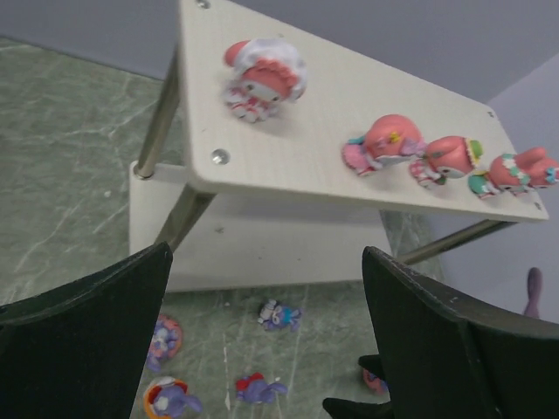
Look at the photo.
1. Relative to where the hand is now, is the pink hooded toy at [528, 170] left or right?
right
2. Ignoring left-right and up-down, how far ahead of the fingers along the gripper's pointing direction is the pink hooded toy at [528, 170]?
17.9 cm
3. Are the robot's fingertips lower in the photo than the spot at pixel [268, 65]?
yes
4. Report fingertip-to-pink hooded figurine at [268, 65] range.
12.8 cm
